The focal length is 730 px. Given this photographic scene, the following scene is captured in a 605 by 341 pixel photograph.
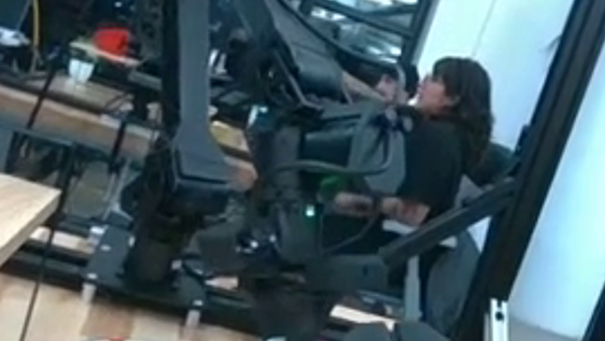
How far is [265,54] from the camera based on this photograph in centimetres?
65.5

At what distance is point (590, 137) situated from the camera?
3.77 metres

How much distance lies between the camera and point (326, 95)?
619mm

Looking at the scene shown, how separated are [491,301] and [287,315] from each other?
0.986ft

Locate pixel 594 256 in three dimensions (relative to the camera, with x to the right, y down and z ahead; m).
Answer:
(1.480, 0.437, 3.585)

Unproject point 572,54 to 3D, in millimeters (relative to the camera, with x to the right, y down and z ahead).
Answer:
(297, -125, 796)

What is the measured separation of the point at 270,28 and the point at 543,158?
1.126 feet

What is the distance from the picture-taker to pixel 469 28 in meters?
4.03

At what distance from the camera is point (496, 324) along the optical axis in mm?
789

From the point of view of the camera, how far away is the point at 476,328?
80.9 centimetres

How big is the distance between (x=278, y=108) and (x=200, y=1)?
186mm

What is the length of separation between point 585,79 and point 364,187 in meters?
0.37

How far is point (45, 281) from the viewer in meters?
0.73

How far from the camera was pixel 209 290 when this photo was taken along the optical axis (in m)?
0.78

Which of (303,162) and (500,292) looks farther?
(500,292)
